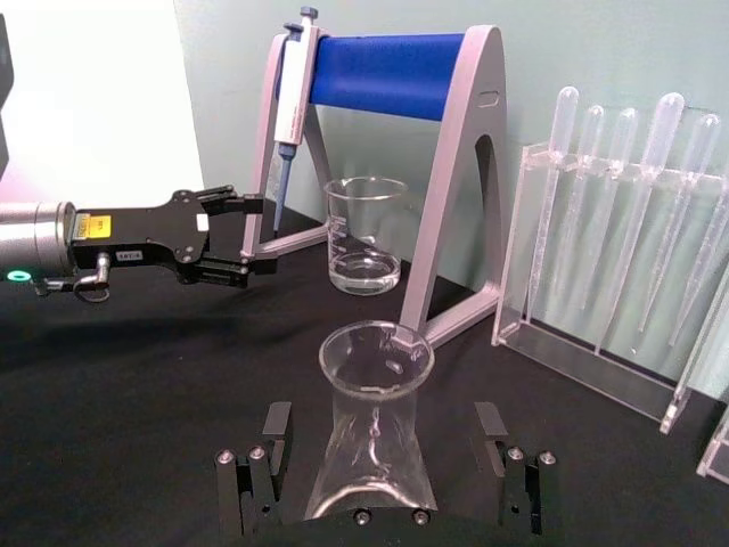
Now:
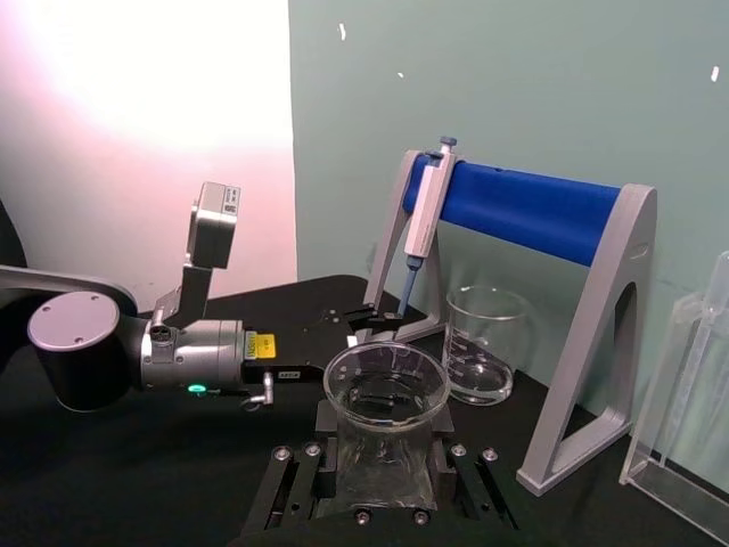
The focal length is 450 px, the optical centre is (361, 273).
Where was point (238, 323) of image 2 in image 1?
[63, 202]
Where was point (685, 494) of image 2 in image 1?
[548, 345]
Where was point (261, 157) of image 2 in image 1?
[147, 77]
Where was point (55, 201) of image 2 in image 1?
out of view
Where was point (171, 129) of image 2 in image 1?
[29, 42]
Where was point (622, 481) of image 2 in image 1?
[494, 342]
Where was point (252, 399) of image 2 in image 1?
[83, 280]
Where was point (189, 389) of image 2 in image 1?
[9, 276]
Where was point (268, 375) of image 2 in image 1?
[102, 255]
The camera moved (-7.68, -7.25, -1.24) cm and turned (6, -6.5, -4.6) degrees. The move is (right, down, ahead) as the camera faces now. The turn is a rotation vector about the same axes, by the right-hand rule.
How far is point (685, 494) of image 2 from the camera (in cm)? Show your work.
Same point in image 1: (548, 345)
Lens distortion: small
With the camera's turn undone = (548, 345) rotated by (-6, 6.5, 4.6) degrees = (608, 418)
Disparity in x = 608 − 685 = -77 px
Pixels from centre = 608 − 361 = 247 px
Depth = (focal length × move right − pixels from centre × move ahead) ÷ disparity = (450 × (-7.68) − 247 × (-1.24)) ÷ (-77) = (-3456 − (-306.28)) ÷ (-77) = -3149.72 ÷ (-77) = 40.9 cm
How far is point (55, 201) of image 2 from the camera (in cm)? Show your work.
Same point in image 1: out of view, so can't triangulate
Depth by eye ≈ 85.2 cm
